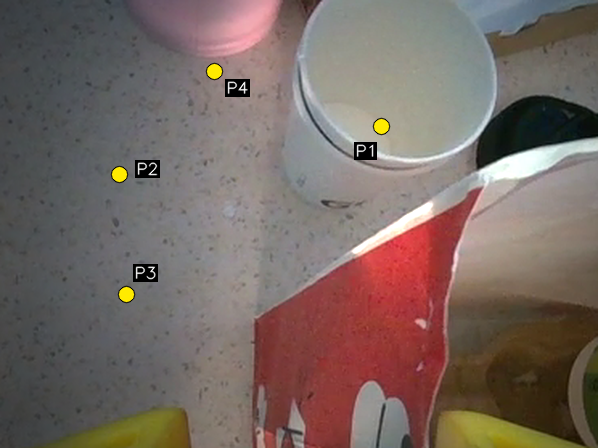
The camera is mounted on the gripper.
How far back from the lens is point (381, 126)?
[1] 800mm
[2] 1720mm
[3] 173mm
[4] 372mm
[4] 372mm

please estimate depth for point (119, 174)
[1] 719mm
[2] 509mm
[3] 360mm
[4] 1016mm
[3] 360mm

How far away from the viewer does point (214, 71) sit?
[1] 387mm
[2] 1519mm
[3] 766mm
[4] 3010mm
[1] 387mm

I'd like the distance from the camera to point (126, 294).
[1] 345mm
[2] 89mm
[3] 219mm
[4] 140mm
[1] 345mm

